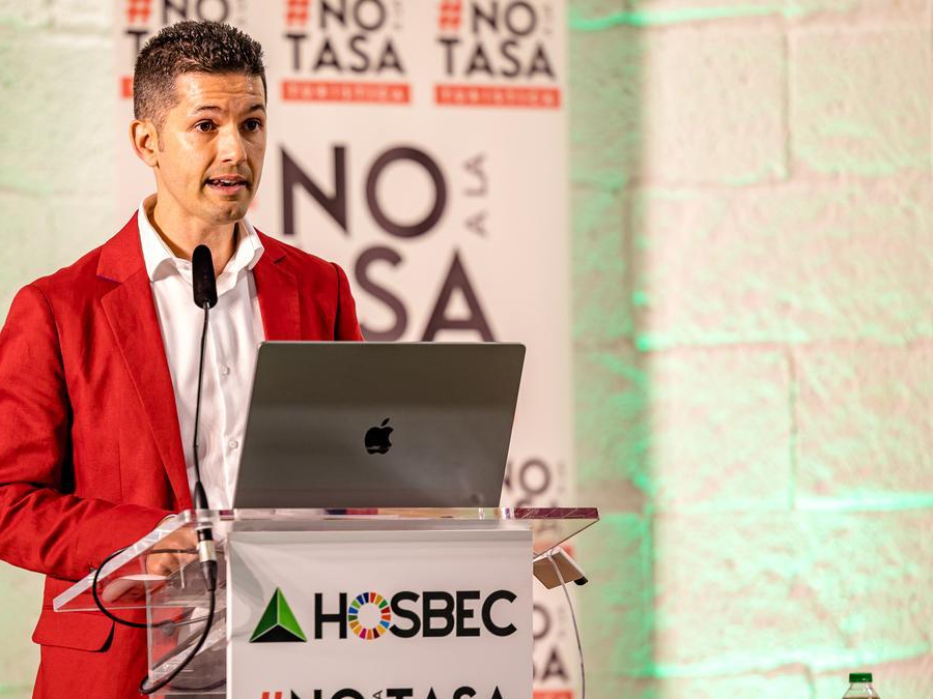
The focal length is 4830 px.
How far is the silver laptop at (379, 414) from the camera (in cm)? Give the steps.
Endpoints: (246, 423), (513, 423)
Physical span ≈ 33.9 cm
Span in pixels = 513 - 246 = 267 px
Distance = focal length * physical span / span in pixels = 4830 * 33.9 / 267 = 613.2 cm
